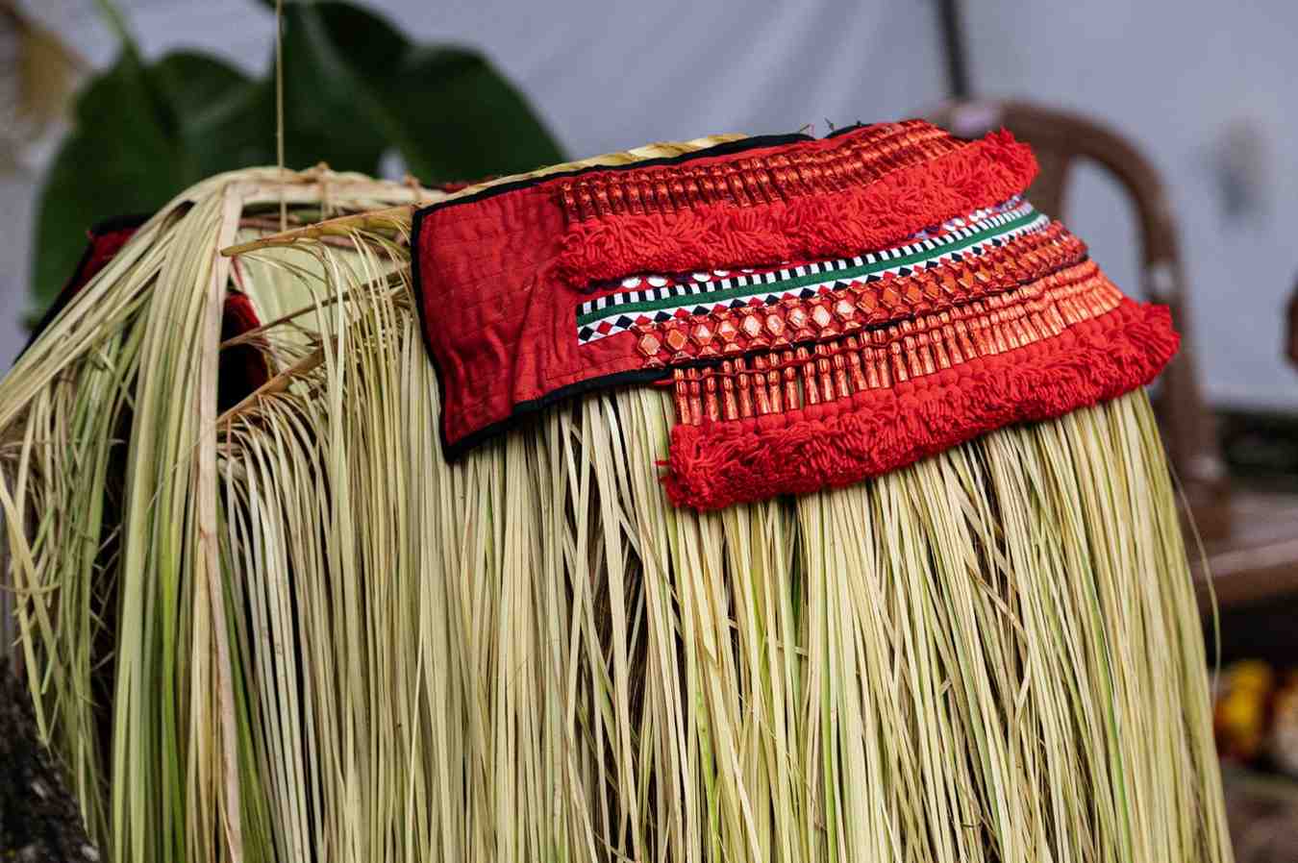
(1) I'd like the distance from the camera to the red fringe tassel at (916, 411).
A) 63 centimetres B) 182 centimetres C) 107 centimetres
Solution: C
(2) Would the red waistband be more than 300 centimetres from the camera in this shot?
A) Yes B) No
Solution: B
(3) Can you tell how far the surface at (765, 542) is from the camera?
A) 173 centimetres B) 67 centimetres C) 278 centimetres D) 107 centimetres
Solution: D
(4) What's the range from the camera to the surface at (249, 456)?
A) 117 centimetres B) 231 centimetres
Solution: A
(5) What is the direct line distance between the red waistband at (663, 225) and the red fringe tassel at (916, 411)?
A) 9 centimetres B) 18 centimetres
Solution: B
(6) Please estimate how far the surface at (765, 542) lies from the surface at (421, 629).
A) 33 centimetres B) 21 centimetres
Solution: B
